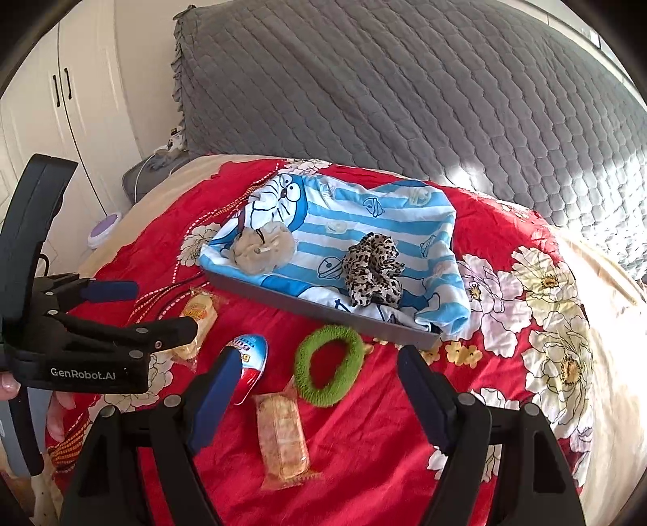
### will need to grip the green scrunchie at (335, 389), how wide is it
about 6.3 cm

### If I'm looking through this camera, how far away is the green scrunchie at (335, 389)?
about 20.6 cm

